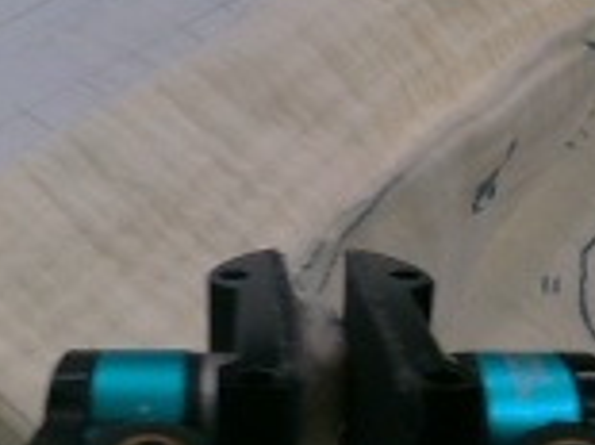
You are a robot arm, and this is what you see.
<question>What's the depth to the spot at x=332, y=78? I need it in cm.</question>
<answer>21.8 cm</answer>
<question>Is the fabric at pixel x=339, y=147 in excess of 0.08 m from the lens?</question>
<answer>yes</answer>
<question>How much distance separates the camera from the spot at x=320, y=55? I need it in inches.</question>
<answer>8.7 in</answer>
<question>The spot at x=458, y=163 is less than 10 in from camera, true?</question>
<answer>yes</answer>
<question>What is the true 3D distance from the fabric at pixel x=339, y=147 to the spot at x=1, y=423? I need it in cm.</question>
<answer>10.7 cm</answer>
